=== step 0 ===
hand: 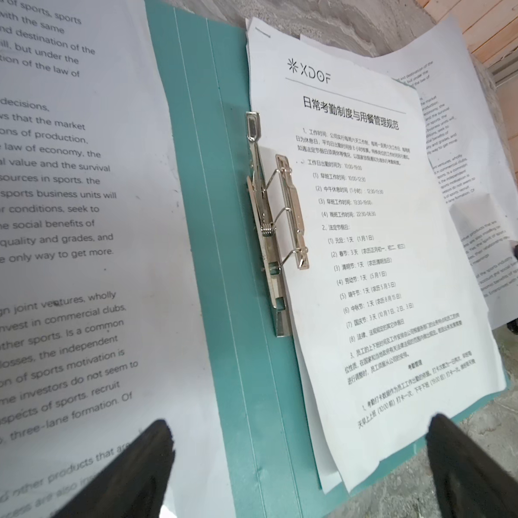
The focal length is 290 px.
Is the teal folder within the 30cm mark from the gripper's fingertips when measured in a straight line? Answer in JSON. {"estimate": true}
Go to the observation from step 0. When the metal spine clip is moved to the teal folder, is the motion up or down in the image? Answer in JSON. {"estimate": "up"}
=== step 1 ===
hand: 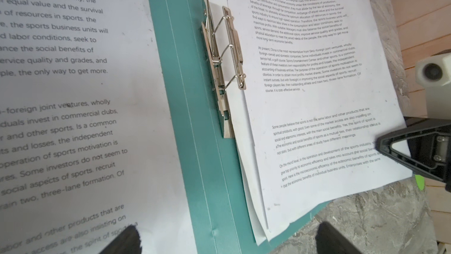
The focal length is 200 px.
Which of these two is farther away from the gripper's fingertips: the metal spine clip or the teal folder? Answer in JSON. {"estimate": "metal spine clip"}
